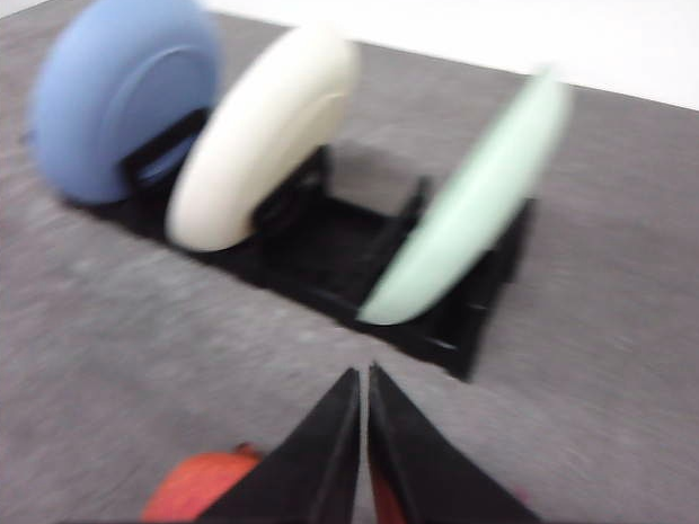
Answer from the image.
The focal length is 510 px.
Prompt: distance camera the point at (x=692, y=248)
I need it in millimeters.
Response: The depth is 436 millimeters.

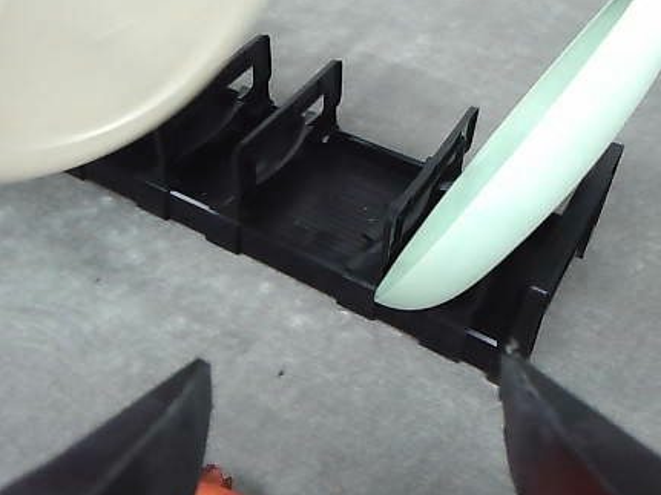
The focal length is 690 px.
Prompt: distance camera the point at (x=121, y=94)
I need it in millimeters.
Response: The depth is 284 millimeters.

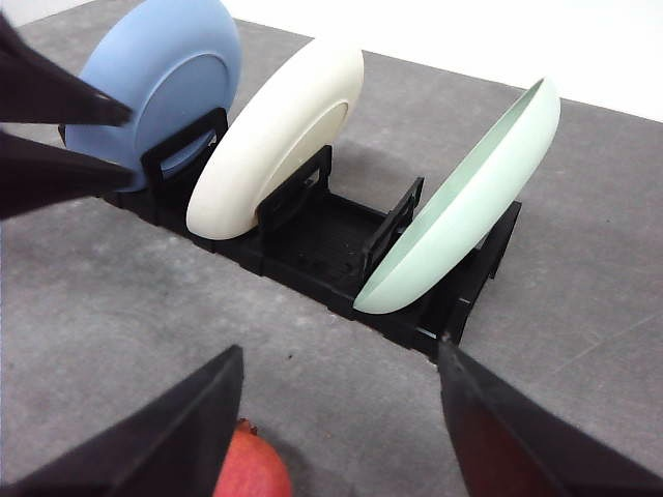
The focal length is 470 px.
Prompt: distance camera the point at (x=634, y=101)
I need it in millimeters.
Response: The depth is 606 millimeters.

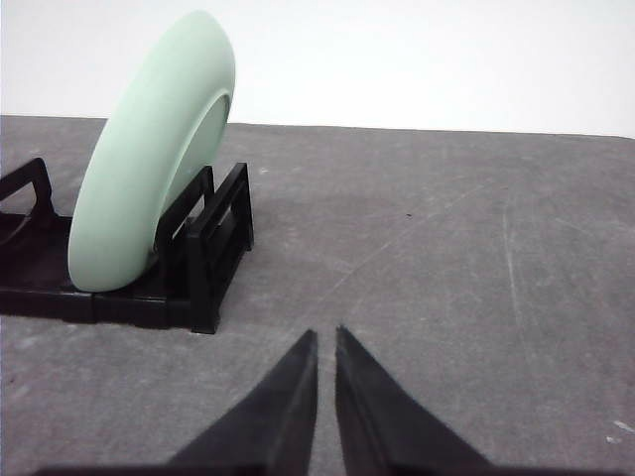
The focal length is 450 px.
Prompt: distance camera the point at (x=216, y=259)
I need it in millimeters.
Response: The depth is 315 millimeters.

